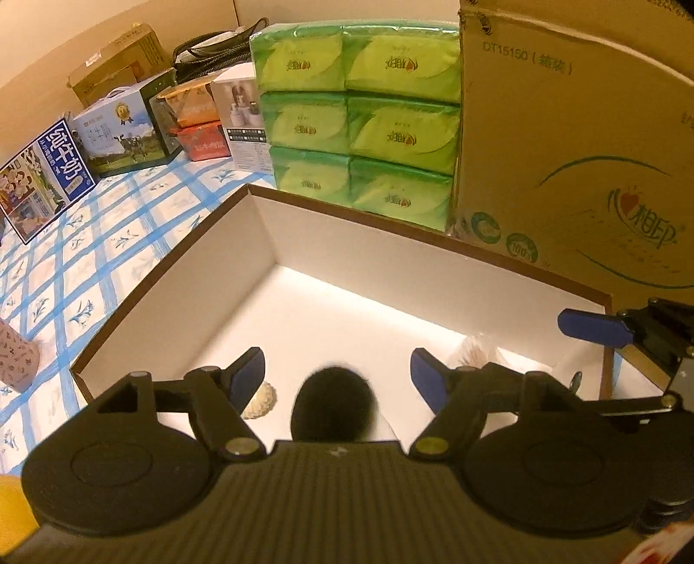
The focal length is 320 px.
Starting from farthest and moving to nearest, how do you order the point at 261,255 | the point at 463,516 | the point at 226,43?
1. the point at 226,43
2. the point at 261,255
3. the point at 463,516

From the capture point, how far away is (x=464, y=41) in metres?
0.212

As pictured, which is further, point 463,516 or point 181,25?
point 181,25

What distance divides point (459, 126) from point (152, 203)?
0.551 m

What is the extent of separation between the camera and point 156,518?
3.5 centimetres

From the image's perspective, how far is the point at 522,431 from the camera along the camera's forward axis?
58mm

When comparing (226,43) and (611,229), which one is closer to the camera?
(611,229)

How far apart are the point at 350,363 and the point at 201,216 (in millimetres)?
346

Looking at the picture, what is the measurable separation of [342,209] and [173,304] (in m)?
0.178

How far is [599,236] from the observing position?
213mm

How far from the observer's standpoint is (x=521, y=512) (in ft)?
0.121

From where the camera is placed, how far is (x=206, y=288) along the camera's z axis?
0.306 metres

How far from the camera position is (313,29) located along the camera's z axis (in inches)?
11.59

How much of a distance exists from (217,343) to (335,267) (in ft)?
0.506

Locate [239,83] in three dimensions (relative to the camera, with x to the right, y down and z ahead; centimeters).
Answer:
(-15.0, -29.2, 41.6)

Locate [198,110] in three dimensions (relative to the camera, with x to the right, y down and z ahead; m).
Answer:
(-0.277, -0.325, 0.541)

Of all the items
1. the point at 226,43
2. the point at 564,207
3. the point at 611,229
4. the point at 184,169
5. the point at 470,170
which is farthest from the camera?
the point at 226,43

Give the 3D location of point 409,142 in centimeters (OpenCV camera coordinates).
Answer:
(8.1, -14.9, 33.9)

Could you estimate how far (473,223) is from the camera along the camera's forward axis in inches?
13.83

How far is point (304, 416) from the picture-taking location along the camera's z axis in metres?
0.268

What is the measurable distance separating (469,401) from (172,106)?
0.704 m

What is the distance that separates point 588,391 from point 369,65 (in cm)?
36.0

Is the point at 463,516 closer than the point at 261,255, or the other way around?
the point at 463,516
